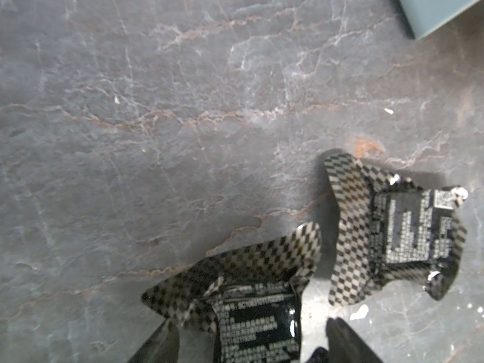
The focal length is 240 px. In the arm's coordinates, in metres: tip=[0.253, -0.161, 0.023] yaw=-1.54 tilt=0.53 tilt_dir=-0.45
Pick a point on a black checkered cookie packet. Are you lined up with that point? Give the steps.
Black checkered cookie packet: at (283, 259)
Going straight down, the gripper lands at: (252, 328)
Offset right in the image ~ 0.015 m
Offset up in the image ~ 0.024 m
Image right, in the arm's axes = (cos(yaw), sin(yaw)) = (cos(-1.54), sin(-1.54)) = (0.031, -1.000)
Image up, in the arm's axes = (-sin(yaw), cos(yaw)) = (1.000, 0.031)
Move = offset right * image right + offset up * image up = 0.015 * (0.031, -1.000) + 0.024 * (1.000, 0.031) = (0.024, -0.014) m
Target = tip + move = (0.253, -0.161) + (0.024, -0.014) = (0.277, -0.175) m
Distance to move = sqrt(0.024**2 + (-0.014)**2) = 0.028 m
Lined up (within 0.02 m)? 0.028 >= 0.02, so no
